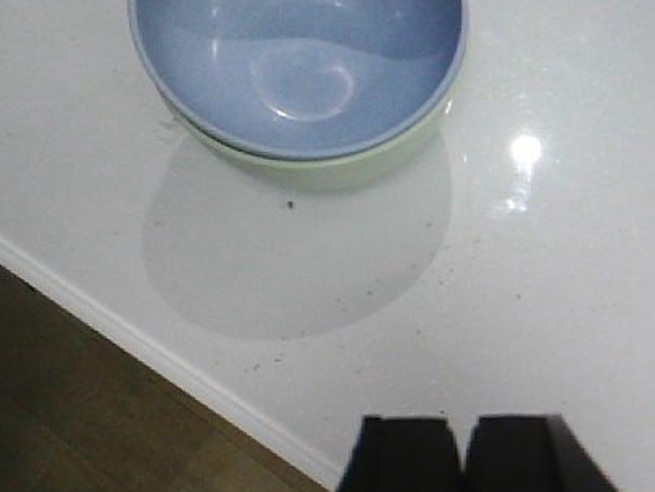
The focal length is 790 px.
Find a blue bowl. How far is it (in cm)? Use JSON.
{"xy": [300, 26], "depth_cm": 38.0}
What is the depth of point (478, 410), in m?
0.329
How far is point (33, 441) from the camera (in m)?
1.113
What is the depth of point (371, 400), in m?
0.330
